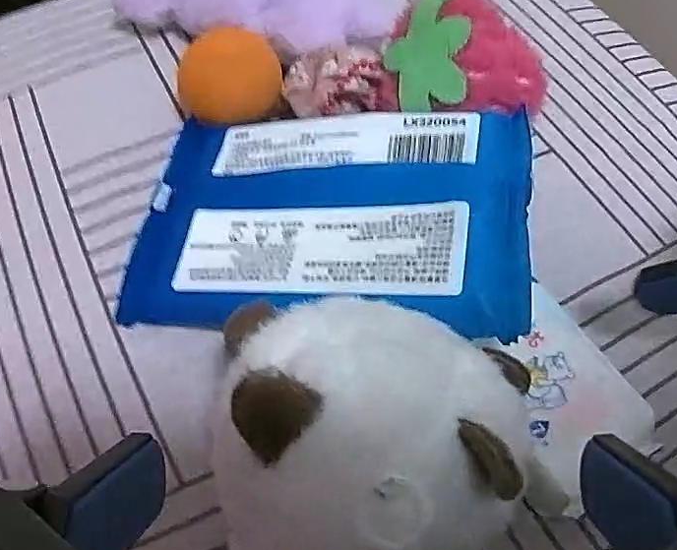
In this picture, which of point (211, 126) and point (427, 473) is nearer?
point (427, 473)

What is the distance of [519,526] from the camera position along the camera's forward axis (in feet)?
0.650

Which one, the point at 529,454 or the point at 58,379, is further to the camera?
the point at 58,379

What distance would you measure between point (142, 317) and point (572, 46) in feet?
0.769

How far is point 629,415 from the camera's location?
198 millimetres

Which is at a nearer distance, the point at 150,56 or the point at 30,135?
the point at 30,135

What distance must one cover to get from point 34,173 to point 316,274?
0.437 ft

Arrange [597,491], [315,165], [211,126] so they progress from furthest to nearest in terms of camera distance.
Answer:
[211,126] → [315,165] → [597,491]

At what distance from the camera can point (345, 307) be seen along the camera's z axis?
0.544ft

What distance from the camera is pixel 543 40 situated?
0.329 metres

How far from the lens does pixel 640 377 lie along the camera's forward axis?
0.227 meters

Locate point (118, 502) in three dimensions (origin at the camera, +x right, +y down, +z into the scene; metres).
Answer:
(-0.041, 0.042, 0.127)

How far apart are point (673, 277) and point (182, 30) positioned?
224 mm

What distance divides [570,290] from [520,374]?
0.082m

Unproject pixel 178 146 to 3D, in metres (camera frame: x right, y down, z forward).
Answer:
(-0.058, -0.047, 0.259)

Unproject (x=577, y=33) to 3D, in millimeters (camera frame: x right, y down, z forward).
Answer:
(116, -118, 334)

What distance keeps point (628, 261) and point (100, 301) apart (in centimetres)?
18.6

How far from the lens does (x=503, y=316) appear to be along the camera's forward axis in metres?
0.191

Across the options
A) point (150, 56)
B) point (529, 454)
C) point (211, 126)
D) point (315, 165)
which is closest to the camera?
point (529, 454)

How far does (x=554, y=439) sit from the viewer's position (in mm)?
193

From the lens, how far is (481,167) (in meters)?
0.214

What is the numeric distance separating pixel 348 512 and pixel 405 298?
2.90 inches

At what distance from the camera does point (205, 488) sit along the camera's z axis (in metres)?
0.203
